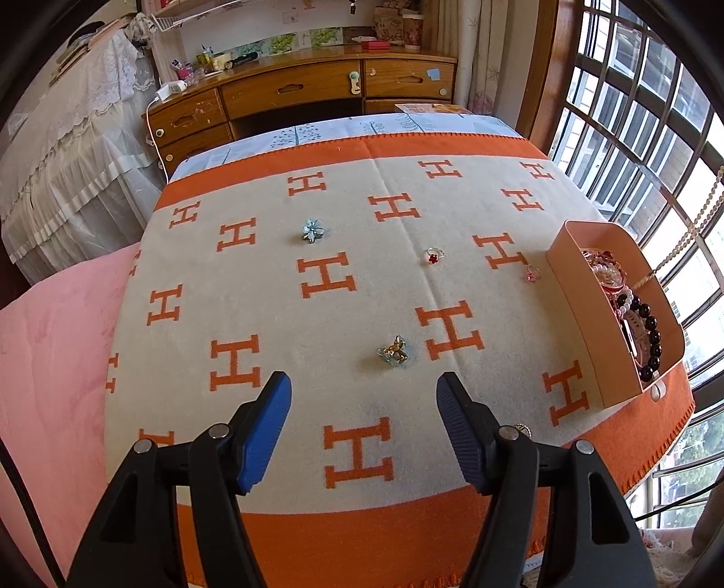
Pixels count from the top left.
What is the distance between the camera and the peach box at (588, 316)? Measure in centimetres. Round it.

I'd estimate 19 cm.

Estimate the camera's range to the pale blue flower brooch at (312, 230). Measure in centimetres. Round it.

It's roughly 26 cm from the lens.

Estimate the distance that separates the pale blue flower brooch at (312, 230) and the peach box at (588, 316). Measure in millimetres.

approx 272 mm

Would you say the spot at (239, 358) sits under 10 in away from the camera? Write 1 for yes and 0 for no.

1

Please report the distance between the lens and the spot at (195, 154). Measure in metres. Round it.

Approximately 0.84 m.

